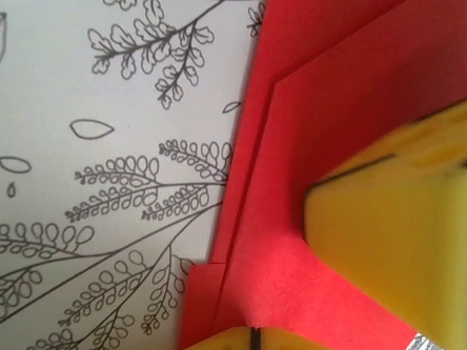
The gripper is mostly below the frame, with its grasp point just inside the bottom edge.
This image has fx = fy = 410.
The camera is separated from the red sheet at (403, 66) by twelve centimetres.
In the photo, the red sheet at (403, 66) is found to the right of the gripper.
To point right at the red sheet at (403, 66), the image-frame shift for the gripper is up.
